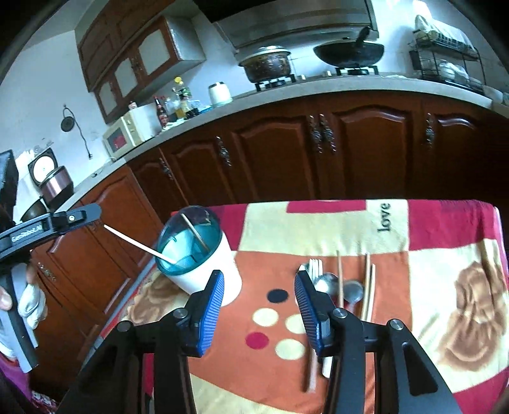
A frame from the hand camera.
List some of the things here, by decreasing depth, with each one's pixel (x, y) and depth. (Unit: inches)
white microwave oven: [139, 125]; 43.2 in
brown glass bottle: [162, 114]; 41.6 in
cooking oil bottle: [186, 110]; 37.2 in
metal cooking pot: [268, 63]; 24.5 in
metal fork: [315, 266]; 12.2 in
metal spoon: [327, 282]; 10.8 in
metal spoon: [353, 292]; 10.1 in
wooden chopstick: [340, 302]; 9.7 in

